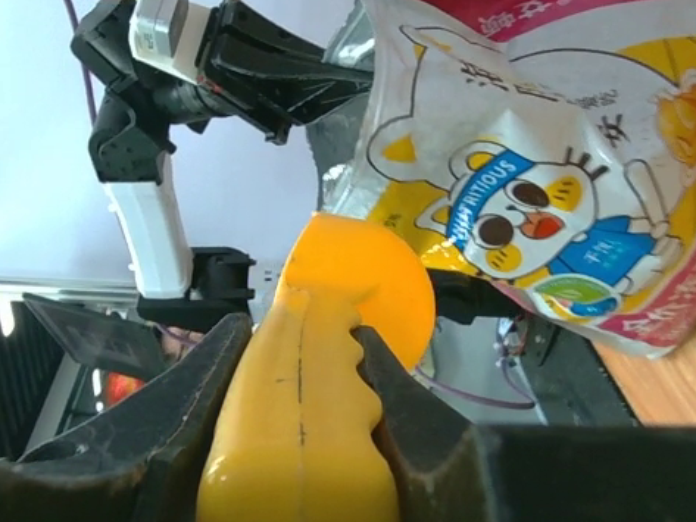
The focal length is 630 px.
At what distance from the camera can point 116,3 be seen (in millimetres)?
459

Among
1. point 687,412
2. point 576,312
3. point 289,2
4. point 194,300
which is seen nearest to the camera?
point 576,312

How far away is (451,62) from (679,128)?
5.03 inches

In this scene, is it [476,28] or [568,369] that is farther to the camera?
[568,369]

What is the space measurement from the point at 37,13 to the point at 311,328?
882 mm

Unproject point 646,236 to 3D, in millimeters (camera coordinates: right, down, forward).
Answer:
(170, -14, 365)

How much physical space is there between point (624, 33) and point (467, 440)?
0.38m

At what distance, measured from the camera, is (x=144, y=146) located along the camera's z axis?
54.9cm

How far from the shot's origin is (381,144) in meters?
0.33

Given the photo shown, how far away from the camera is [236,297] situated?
0.73m

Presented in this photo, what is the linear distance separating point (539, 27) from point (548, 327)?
416 mm

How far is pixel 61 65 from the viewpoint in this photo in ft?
2.83

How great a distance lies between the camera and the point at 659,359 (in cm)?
53.0

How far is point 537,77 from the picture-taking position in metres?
0.37

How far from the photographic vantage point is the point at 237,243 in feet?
3.50

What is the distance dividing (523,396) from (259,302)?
0.34 m

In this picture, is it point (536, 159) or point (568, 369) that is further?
point (568, 369)

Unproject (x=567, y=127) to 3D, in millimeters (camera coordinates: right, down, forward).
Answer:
(113, -69, 330)

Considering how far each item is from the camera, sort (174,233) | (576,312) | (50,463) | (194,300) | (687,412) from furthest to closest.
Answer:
(194,300), (174,233), (687,412), (576,312), (50,463)

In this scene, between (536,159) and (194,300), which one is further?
(194,300)

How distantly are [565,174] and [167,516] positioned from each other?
12.37 inches

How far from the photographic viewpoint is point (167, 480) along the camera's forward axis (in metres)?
0.07

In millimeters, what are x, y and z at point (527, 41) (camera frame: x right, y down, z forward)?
(108, -132, 382)
